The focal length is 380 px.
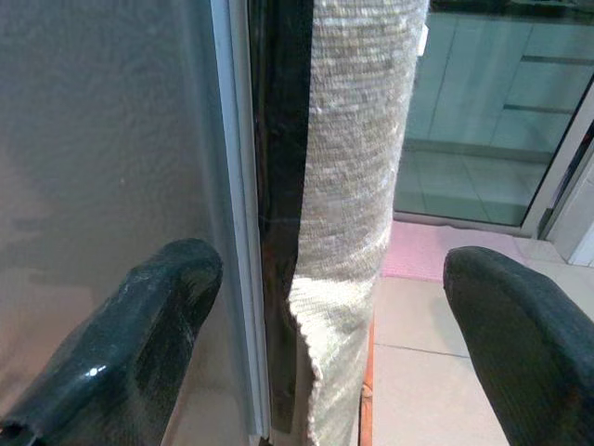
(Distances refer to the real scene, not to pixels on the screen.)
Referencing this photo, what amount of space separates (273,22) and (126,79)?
0.036 m

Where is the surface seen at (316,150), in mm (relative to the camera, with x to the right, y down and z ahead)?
(3, -18, 85)

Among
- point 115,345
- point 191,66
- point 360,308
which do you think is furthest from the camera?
point 360,308

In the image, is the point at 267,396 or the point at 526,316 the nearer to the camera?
the point at 526,316

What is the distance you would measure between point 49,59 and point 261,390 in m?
0.134

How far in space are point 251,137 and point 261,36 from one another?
2.2 centimetres

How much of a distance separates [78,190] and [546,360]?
0.116 m

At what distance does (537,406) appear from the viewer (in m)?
0.066

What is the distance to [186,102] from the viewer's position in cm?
8.7

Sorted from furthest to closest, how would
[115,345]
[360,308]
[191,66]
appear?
[360,308], [191,66], [115,345]

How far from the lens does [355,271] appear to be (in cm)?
11.5

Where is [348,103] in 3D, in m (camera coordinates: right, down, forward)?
(0.010, -0.027, 0.081)

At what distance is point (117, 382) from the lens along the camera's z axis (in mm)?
56

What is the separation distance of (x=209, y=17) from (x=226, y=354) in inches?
4.44

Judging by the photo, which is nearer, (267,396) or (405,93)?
(405,93)

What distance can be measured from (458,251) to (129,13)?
0.313ft

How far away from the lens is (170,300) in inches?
2.71

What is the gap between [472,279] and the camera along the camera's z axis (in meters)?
0.086

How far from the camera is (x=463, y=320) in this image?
9.2cm

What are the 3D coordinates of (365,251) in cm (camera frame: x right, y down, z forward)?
(1.9, 0.7, 11.3)

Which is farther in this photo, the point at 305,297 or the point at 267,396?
the point at 267,396

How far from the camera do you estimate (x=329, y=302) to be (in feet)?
0.373

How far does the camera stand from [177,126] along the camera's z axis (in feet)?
0.297
